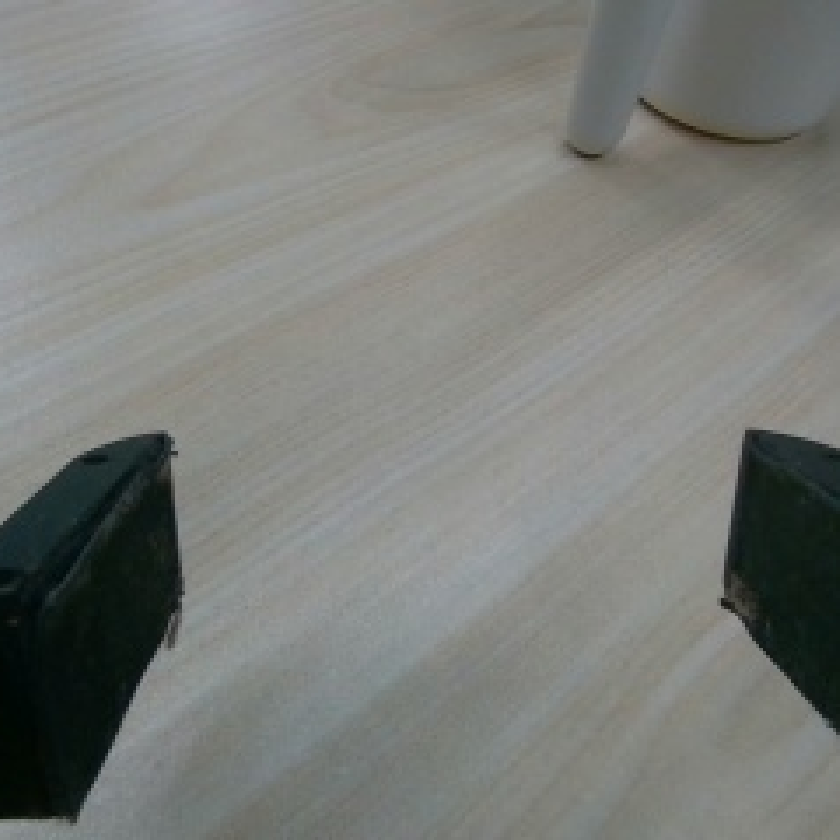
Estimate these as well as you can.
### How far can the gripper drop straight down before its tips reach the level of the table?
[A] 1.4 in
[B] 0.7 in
A

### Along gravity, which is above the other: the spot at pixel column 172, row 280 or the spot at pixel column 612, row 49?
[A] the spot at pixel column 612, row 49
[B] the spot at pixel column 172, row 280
A

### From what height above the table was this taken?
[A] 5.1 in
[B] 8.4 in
A

